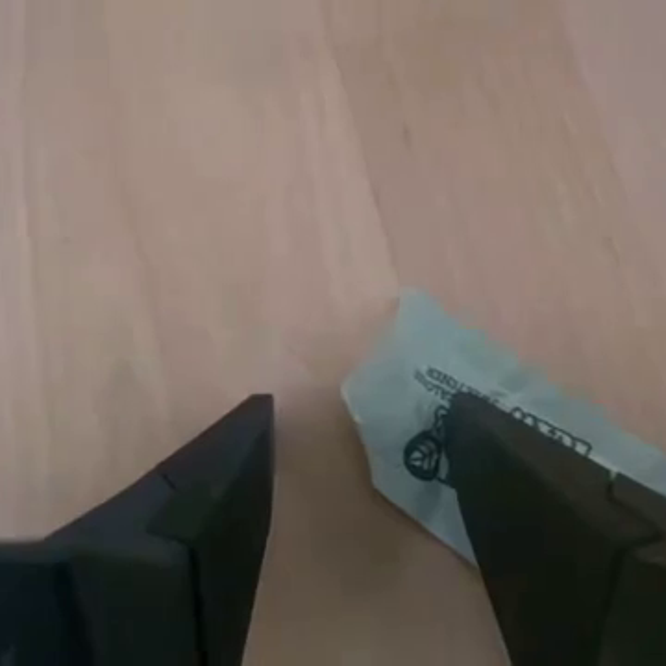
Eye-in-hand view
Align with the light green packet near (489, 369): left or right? right
